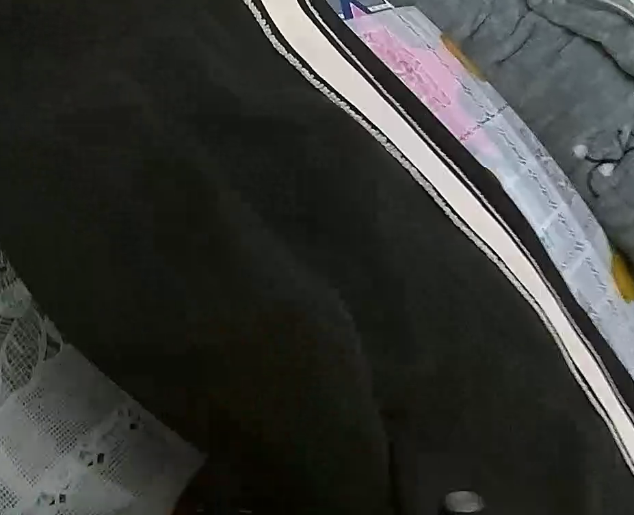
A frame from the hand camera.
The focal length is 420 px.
distance from camera to the spot at pixel (539, 289):
8.1 inches
the spot at pixel (321, 91) distance from viewpoint:
7.1 inches
viewer distance to the spot at pixel (614, 211):
12.1 inches
the spot at pixel (408, 78) z-depth:
10.4 inches
viewer distance to the spot at pixel (479, 115):
11.4 inches
Euclidean distance the spot at pixel (539, 289) to the spot at pixel (614, 211):
7.3 inches
depth to the spot at pixel (596, 95):
11.8 inches
depth of the spot at pixel (561, 143):
12.7 inches
